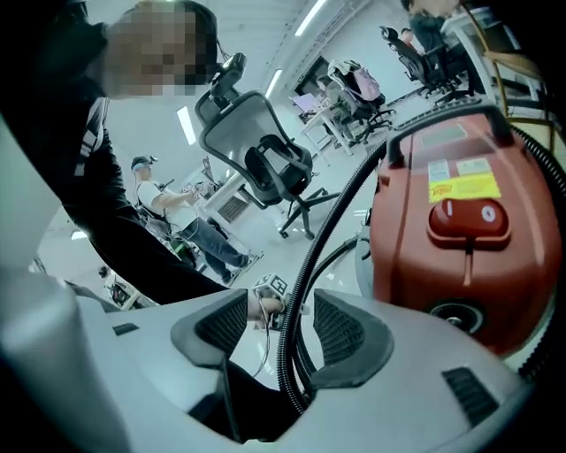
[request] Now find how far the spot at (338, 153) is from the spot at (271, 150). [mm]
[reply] I get 2182mm.
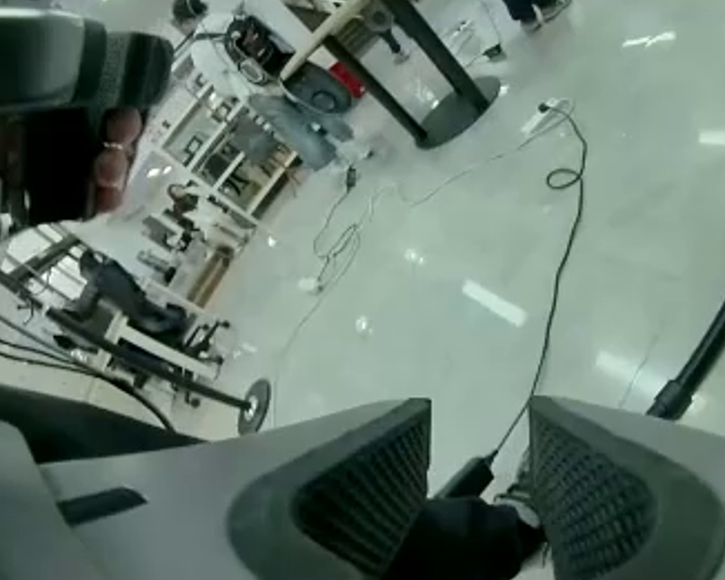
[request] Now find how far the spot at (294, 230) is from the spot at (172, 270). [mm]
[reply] I get 2603mm.
